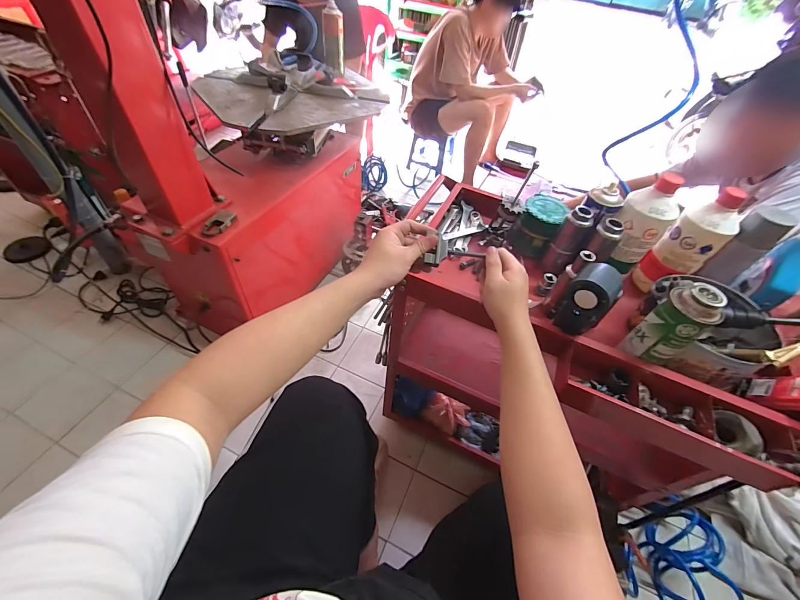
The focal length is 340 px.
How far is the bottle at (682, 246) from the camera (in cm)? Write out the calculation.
Edge pixels: (639, 288), (744, 191)
Physical size: about 27.2 cm
Apparent size = sqrt((744 - 639)^2 + (288 - 191)^2) = 143 px
Depth = focal length * physical size / apparent size = 340 * 27.2 / 143 = 64.7 cm
